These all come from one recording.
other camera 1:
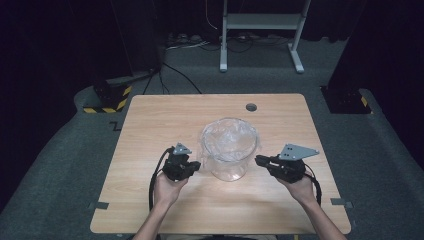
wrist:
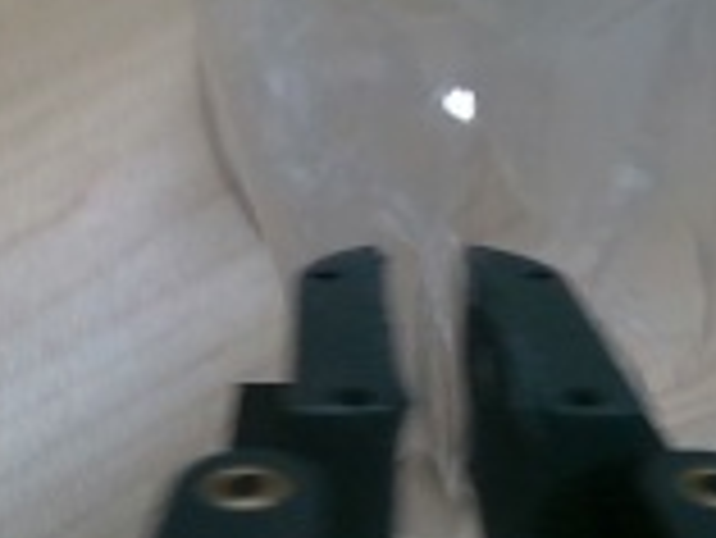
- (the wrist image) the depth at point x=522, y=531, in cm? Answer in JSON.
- {"estimate_cm": 8.1}
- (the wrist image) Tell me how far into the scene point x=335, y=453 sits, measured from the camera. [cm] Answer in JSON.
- {"estimate_cm": 7.9}
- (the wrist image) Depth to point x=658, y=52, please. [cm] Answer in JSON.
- {"estimate_cm": 24.3}
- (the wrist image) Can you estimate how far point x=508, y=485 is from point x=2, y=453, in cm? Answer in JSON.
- {"estimate_cm": 11.6}
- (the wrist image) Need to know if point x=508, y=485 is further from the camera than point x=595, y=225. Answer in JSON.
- {"estimate": false}
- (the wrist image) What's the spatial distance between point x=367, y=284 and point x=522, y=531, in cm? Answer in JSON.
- {"estimate_cm": 3.2}
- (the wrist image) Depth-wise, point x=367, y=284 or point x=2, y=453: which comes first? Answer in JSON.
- {"estimate": "point x=367, y=284"}
